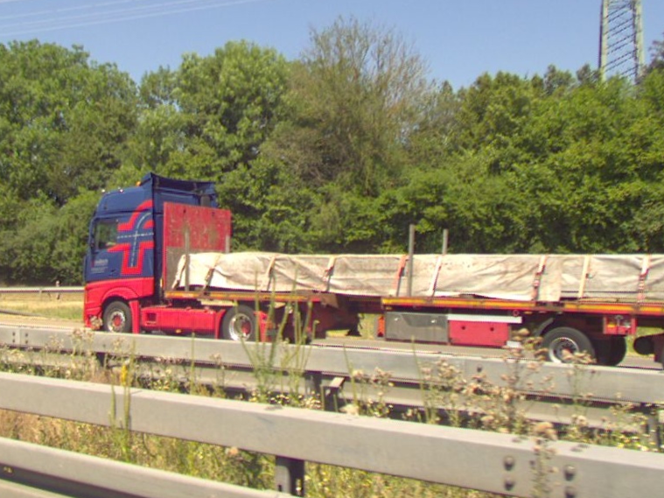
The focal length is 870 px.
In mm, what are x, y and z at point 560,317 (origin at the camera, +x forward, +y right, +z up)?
(16195, 3859, -1151)

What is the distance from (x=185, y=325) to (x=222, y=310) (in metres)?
0.91

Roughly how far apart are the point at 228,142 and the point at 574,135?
18409 mm

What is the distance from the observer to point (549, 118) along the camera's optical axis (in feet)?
147

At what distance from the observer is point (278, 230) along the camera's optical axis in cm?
2060

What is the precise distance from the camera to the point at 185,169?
5009cm

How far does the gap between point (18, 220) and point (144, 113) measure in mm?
11374

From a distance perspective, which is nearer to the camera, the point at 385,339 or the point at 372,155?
the point at 385,339

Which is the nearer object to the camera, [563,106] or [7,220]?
[563,106]

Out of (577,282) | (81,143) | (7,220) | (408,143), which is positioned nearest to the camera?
(577,282)

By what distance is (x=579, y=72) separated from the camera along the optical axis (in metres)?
48.2

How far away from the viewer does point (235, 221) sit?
19.1m

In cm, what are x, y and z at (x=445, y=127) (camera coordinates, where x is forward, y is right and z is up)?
(5169, 620, 670)

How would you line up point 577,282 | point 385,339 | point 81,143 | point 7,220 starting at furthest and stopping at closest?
point 81,143 > point 7,220 > point 385,339 > point 577,282

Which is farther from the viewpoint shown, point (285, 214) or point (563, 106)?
point (563, 106)

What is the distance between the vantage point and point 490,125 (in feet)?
157

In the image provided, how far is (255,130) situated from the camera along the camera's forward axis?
5015 centimetres

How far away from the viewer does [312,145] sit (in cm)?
4876

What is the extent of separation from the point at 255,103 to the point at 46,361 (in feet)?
146

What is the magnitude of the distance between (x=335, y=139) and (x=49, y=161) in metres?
20.9

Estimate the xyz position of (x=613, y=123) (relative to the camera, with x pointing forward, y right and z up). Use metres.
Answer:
(43.16, 12.57, 5.59)

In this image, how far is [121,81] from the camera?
217 ft

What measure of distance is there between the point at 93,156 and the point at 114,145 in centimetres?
171
